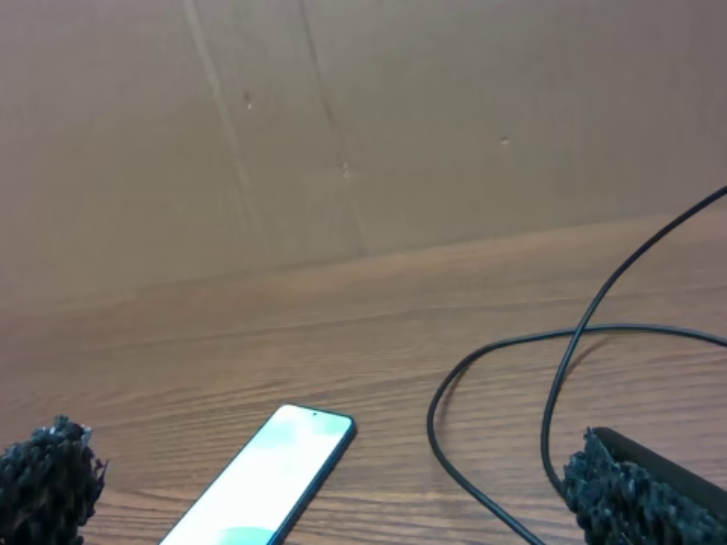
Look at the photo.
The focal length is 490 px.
The phone @ x=246, y=512 lies ahead of the gripper tips, along the gripper axis, by 15 cm.
You point straight at the phone @ x=246, y=512 after moving 6 cm to the left and 20 cm down.
